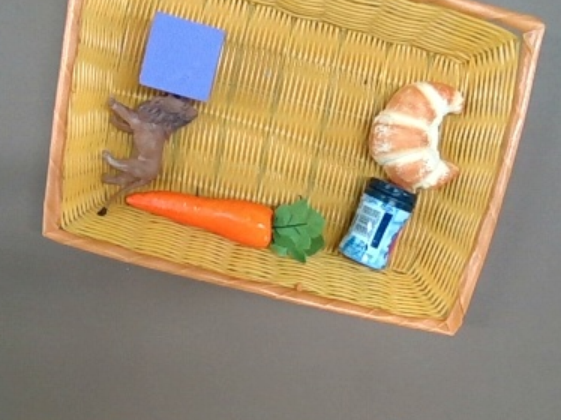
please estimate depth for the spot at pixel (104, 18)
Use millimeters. 502 millimetres.
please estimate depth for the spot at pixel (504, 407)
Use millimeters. 616 millimetres.
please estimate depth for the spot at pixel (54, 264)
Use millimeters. 572 millimetres.
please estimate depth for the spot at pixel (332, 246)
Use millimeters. 576 millimetres.
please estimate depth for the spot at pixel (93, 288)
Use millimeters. 577 millimetres.
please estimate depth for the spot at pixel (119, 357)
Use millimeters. 589 millimetres.
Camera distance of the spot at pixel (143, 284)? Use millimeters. 578 millimetres.
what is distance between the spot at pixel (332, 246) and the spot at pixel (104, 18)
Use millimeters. 297 millimetres.
